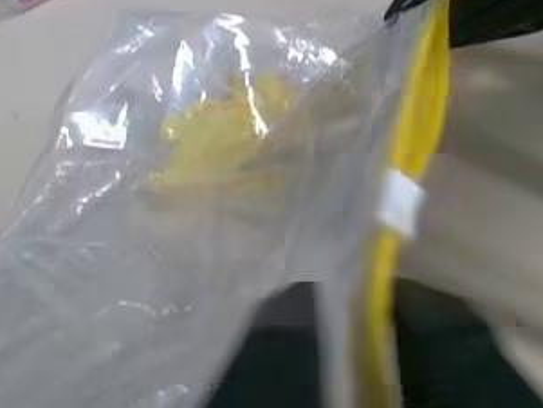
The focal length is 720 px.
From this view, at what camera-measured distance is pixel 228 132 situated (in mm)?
233

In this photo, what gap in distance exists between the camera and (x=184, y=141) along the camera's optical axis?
0.236 metres

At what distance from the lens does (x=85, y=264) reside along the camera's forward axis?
20.9 cm

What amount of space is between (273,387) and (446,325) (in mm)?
20

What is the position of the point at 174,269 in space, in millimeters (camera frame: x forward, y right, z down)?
(199, -27, 19)

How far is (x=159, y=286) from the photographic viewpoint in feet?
0.642

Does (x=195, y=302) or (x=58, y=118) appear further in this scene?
(x=58, y=118)

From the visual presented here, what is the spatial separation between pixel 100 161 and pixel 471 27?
0.413ft

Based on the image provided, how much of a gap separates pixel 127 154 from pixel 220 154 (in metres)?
0.035

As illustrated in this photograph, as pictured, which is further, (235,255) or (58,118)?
(58,118)

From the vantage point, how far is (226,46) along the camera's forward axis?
0.849ft

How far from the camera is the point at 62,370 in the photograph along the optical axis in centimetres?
18.2

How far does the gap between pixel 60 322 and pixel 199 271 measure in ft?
0.132

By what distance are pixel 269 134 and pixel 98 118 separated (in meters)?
0.069

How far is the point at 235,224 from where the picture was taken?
20.4cm

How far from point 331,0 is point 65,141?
0.118 m

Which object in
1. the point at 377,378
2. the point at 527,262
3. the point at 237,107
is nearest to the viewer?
the point at 377,378

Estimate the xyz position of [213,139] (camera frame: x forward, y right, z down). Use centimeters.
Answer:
(23.2, -1.8, -2.0)

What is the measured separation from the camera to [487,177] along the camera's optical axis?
20.5 cm

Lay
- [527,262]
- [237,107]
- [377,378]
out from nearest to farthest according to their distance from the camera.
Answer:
[377,378], [527,262], [237,107]

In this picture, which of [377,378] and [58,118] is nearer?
[377,378]

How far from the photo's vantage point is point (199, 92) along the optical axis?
24.9cm

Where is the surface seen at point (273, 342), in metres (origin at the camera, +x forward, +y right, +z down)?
(0.080, 0.000, 0.016)
